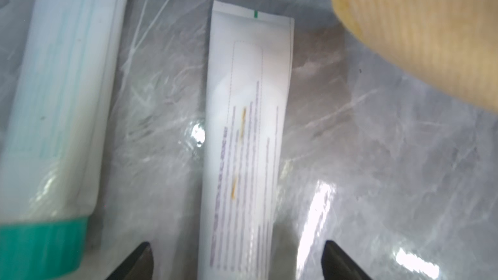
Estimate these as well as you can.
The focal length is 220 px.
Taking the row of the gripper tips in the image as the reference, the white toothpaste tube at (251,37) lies above it.
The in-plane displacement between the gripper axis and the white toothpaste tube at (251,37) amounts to 0.6 centimetres to the right and 7.7 centimetres up.
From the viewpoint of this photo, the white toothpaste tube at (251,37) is 11.9 centimetres away.
